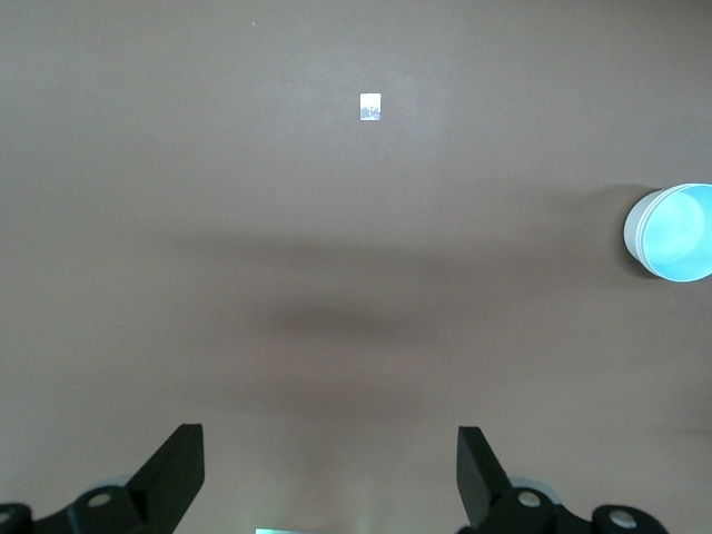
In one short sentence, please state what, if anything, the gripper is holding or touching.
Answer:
The gripper does not appear to be holding or touching any object.
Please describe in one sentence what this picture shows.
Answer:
The picture shows a plain greyish surface with a white cup-like container that is pale blue inside at the right, a small pale rectangular piece near the top, and two dark gripper fingers at the bottom.
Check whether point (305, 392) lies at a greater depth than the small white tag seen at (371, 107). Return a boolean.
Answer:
true
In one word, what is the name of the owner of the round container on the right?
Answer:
Unknown
